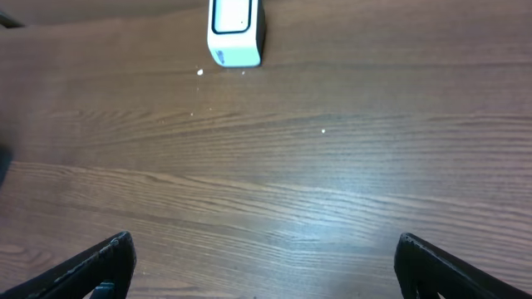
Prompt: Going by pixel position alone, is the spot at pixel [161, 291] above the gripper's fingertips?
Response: no

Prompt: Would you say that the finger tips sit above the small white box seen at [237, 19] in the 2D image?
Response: no

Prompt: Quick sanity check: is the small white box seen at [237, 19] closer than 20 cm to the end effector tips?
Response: no

